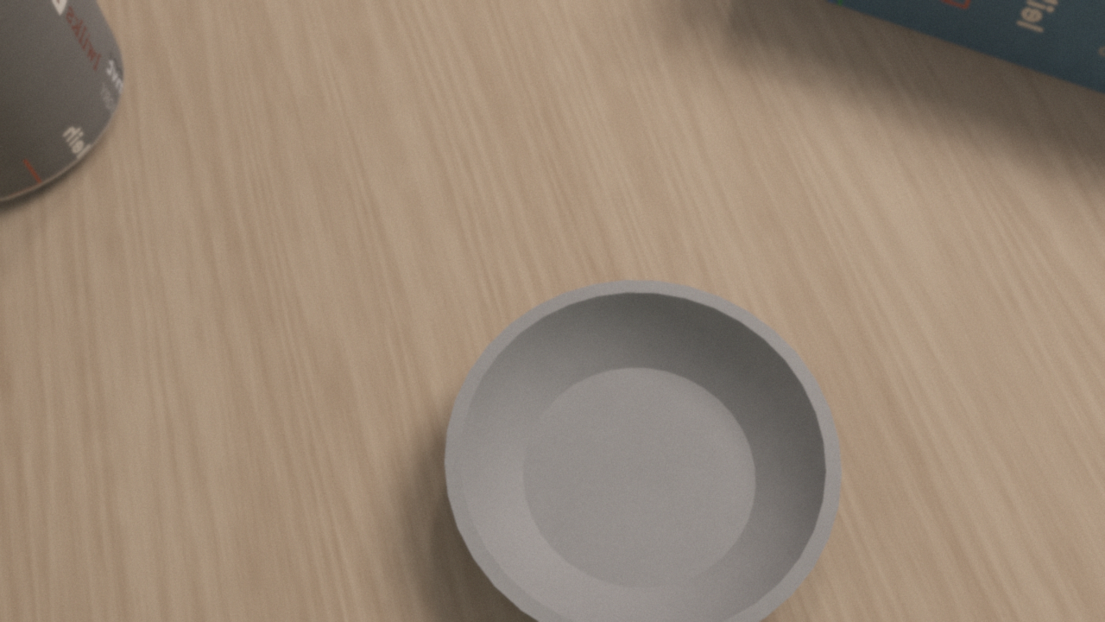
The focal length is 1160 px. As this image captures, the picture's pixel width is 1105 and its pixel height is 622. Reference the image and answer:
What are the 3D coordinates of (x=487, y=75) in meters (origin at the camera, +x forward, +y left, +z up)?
(0.289, 0.016, 0.059)

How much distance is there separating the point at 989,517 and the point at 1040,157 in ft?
0.305

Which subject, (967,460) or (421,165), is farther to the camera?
(421,165)

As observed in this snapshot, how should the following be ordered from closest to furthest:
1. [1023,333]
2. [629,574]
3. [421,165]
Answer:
[629,574] < [1023,333] < [421,165]

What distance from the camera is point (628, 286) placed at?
0.242 metres

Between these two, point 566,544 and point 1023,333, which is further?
point 1023,333

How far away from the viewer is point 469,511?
0.720 feet

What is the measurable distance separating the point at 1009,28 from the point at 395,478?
7.10 inches

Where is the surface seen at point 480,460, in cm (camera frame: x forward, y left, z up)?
(23.0, 1.4, -3.0)

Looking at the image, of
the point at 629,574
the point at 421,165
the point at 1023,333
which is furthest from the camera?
the point at 421,165

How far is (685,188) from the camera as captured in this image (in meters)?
0.273

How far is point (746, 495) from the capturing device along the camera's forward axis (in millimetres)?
233

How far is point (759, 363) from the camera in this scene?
9.37 inches

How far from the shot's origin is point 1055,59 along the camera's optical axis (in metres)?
0.281

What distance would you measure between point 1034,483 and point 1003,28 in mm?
113

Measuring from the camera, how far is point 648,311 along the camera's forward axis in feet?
0.799

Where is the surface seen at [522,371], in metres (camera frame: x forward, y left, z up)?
(0.240, 0.006, -0.012)

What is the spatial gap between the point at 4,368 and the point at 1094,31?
25.8cm

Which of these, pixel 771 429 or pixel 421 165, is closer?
pixel 771 429

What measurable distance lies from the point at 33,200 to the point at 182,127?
0.126 feet

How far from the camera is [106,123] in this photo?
277mm

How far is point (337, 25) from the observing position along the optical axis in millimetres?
298

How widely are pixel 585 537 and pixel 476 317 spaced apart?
57 millimetres
